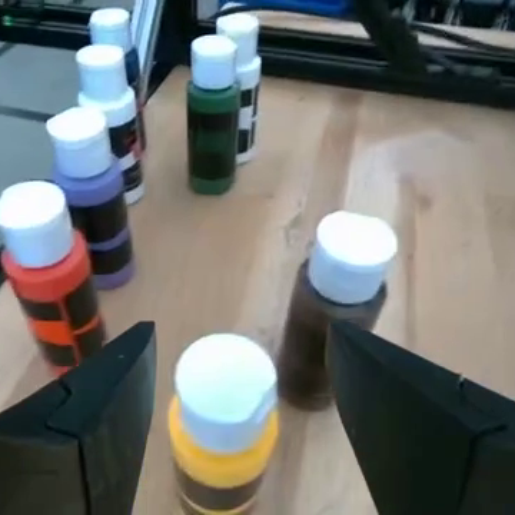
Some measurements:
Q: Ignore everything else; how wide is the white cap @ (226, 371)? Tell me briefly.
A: That'd be about 25 mm.
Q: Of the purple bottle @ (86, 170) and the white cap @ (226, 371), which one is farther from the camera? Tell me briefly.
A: I think the purple bottle.
